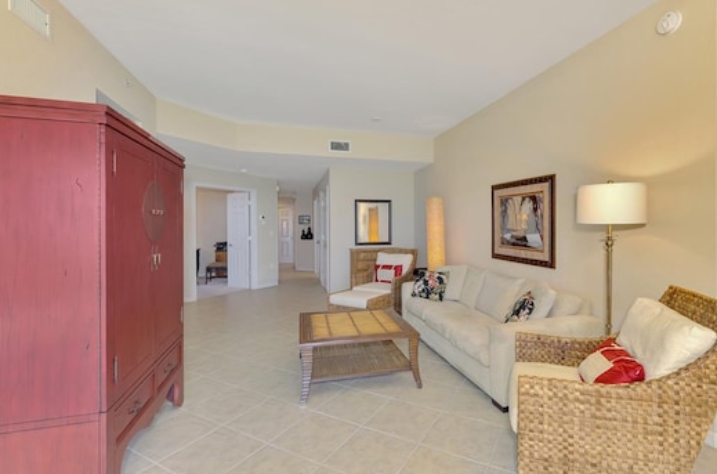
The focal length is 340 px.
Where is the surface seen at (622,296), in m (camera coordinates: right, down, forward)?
(1.92, 0.43, 2.32)

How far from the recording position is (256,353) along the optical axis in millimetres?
3713

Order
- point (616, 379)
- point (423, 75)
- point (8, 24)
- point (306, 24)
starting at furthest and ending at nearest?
point (423, 75) > point (306, 24) > point (8, 24) > point (616, 379)

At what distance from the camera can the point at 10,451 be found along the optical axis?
154cm

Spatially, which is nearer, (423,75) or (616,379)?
(616,379)

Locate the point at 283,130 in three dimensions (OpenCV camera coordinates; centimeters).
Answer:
(-104, -155, 496)

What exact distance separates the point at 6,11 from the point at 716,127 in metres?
3.87

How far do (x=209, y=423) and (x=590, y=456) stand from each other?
2.26 metres

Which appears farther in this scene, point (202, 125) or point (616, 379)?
point (202, 125)

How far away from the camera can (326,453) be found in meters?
2.06

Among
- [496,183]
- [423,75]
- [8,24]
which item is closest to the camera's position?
[8,24]

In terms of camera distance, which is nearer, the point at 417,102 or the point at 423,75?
the point at 423,75

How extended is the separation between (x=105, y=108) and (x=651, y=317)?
276cm

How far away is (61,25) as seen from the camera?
2.30m

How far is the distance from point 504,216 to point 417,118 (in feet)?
5.93

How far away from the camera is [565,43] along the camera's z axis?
8.09 ft

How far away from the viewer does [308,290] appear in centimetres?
712

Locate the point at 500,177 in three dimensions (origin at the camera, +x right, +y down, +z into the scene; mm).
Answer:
(1625, -679, 3688)

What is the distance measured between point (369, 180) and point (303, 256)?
16.4 ft

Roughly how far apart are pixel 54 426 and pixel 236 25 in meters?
2.46

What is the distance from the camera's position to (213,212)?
9.64m

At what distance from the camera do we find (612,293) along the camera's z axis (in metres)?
2.39

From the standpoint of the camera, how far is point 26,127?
1463 millimetres
